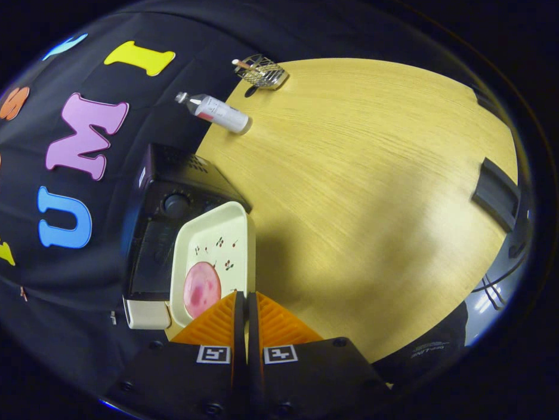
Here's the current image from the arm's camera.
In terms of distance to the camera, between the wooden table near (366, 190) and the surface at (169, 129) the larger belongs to the surface at (169, 129).
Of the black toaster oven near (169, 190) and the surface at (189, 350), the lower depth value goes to the surface at (189, 350).
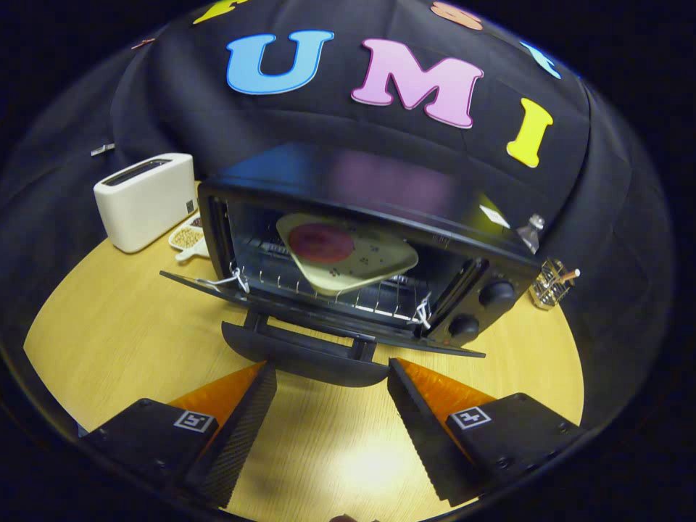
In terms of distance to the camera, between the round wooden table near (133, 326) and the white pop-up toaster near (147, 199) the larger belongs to the white pop-up toaster.
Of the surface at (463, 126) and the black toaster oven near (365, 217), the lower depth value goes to the black toaster oven near (365, 217).
